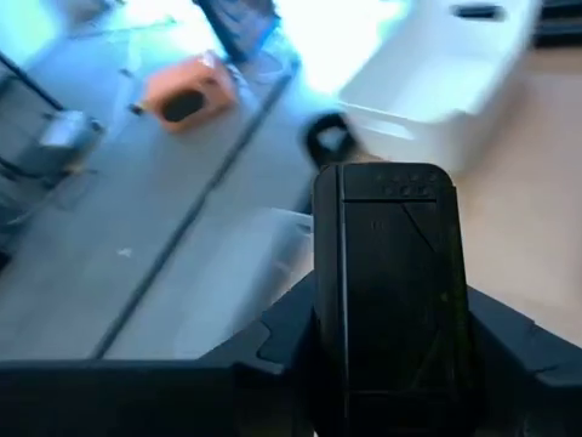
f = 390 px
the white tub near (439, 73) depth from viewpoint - 0.47 metres
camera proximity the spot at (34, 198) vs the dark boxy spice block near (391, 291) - The dark boxy spice block near (391, 291)
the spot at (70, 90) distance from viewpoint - 3.37 metres
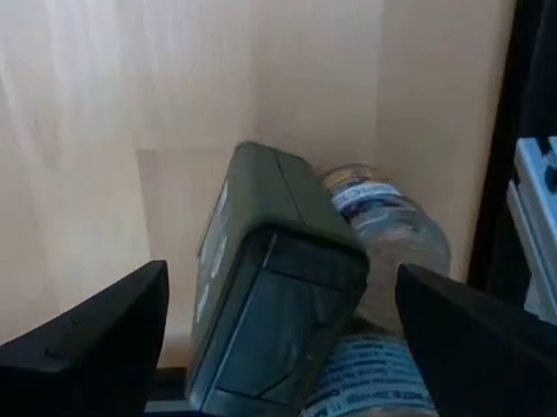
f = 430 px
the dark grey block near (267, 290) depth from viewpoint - 0.10 metres
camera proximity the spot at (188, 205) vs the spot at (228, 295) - The spot at (228, 295)
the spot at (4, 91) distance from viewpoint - 0.15 metres
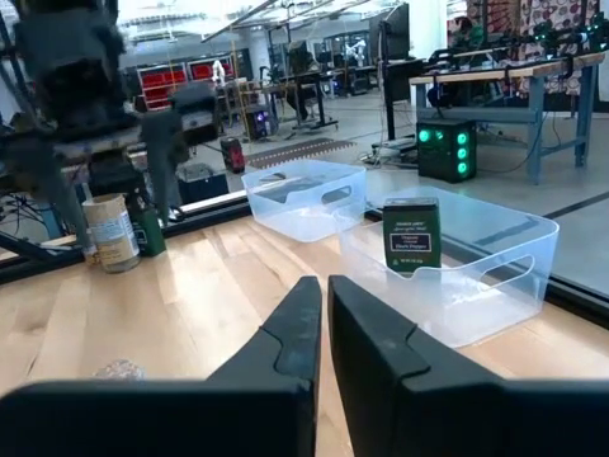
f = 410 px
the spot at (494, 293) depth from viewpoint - 0.35 metres
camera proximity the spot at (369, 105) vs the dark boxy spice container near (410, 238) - The dark boxy spice container near (410, 238)
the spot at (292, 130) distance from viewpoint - 4.75 metres
